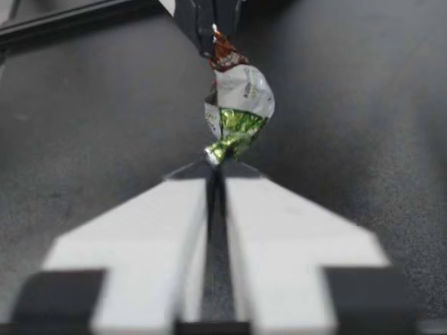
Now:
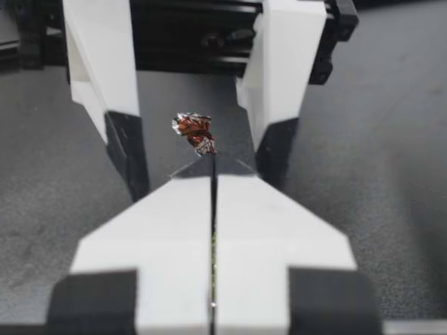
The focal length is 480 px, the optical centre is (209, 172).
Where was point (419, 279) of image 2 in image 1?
[444, 212]
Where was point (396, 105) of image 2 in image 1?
[416, 49]
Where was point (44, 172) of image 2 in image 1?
[78, 137]
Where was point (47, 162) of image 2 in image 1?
[80, 128]
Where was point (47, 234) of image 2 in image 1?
[85, 194]
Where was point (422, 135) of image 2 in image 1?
[444, 77]
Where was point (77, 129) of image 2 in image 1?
[107, 96]
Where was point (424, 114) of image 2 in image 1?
[445, 56]
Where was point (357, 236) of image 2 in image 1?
[381, 176]
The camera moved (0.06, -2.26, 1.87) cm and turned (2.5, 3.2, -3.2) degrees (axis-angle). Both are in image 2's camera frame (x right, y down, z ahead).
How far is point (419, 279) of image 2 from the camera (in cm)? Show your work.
Match in image 1: (444, 212)
Lens distortion: small
Corrected for the turn = (444, 212) rotated by (-2.5, -3.2, 3.2) degrees = (410, 244)
Parallax in y = 244 − 279 = -35 px
Pixels from centre = 244 − 172 = 72 px
Depth = (focal length × move down − pixels from centre × move ahead) ÷ parallax = (480 × (-2.26) − 72 × 1.87) ÷ (-35) = (-1084.8 − 134.64) ÷ (-35) = -1219.44 ÷ (-35) = 34.8 cm
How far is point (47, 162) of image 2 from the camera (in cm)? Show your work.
Match in image 1: (80, 128)
Lens distortion: small
Corrected for the turn = (80, 128) rotated by (-2.5, -3.2, 3.2) degrees = (53, 141)
Parallax in y = 141 − 162 = -21 px
Pixels from centre = 141 − 172 = -31 px
Depth = (focal length × move down − pixels from centre × move ahead) ÷ parallax = (480 × (-2.26) − (-31) × 1.87) ÷ (-21) = (-1084.8 − (-57.97)) ÷ (-21) = -1026.83 ÷ (-21) = 48.9 cm
